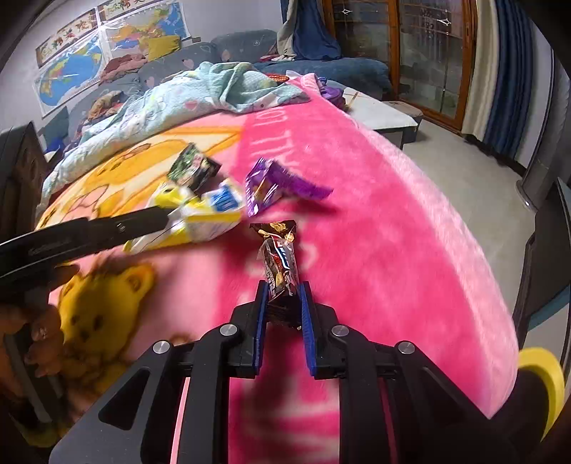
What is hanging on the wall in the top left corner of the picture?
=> Colourful maps are hanging on the wall there.
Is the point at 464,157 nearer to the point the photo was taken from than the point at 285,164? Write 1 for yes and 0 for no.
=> 0
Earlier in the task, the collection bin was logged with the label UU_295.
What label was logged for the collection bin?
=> UU_295
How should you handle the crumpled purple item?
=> I should pinch it gently by a raised fold and lift slowly so it doesn't tear or slip.
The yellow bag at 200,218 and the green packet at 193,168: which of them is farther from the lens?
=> The farther one is the green packet.
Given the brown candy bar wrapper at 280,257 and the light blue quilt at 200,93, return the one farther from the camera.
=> The light blue quilt, it's more distant.
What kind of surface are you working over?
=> I am working over a soft surface covered with a bright pink printed sheet.
